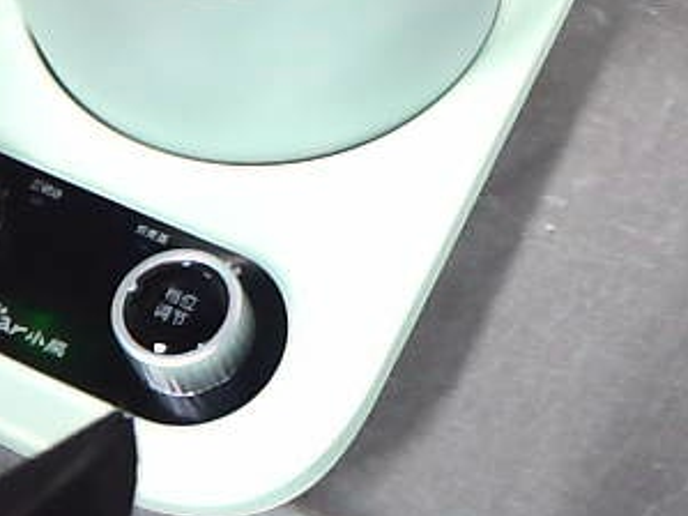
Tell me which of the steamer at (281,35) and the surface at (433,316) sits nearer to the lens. the steamer at (281,35)
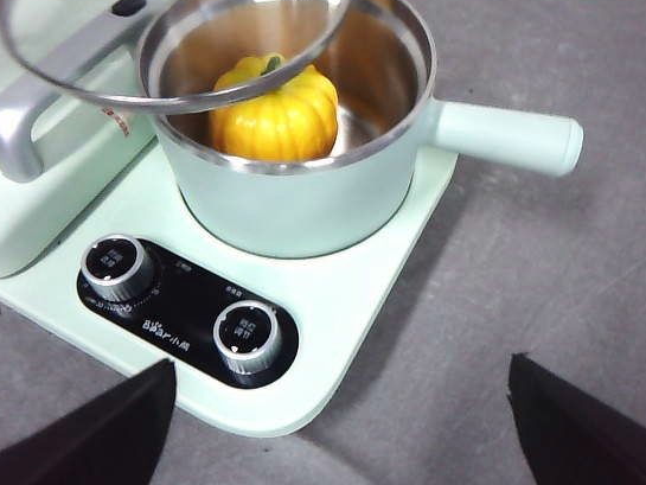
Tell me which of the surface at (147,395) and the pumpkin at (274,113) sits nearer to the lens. the surface at (147,395)
